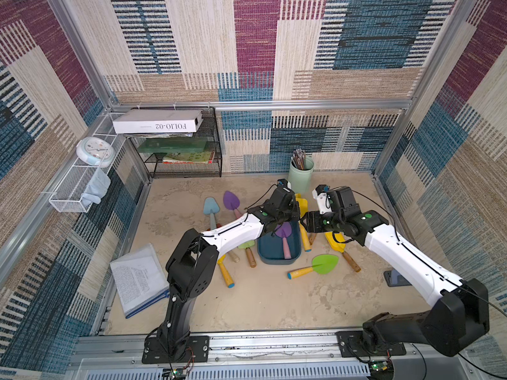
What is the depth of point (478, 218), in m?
0.709
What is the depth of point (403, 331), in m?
0.552
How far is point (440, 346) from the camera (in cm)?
44.2
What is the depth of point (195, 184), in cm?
119.5
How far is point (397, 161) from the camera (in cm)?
110.2
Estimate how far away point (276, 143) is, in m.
1.136
